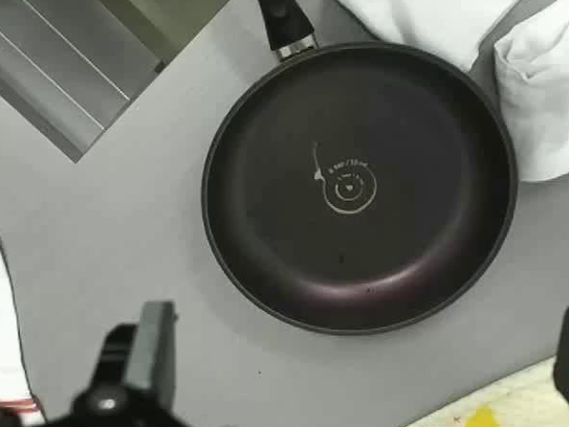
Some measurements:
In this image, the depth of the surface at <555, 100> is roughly 0.703 m.
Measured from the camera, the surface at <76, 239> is 0.803 m away.
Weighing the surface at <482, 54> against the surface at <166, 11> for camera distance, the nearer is the surface at <482, 54>.
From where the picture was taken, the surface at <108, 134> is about 0.757 m away.
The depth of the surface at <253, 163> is 0.761 m.
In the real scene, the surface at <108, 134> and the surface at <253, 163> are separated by 0.161 m, point to point.
